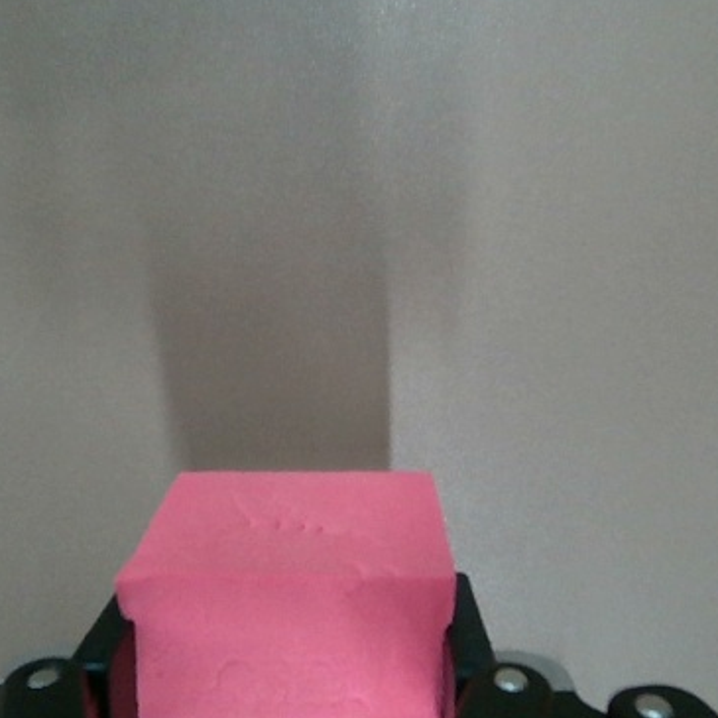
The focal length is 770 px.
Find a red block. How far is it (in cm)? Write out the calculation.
Location: (286, 646)
Edge pixels: (136, 642), (447, 642)
Span in pixels = 447 - 136 = 311 px
Real span ≈ 5.5 cm
Distance from the camera = focal length · real span / span in pixels = 770 · 5.5 / 311 = 13.6 cm
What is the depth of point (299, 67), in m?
0.22
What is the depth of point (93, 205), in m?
0.23
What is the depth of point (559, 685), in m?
0.26
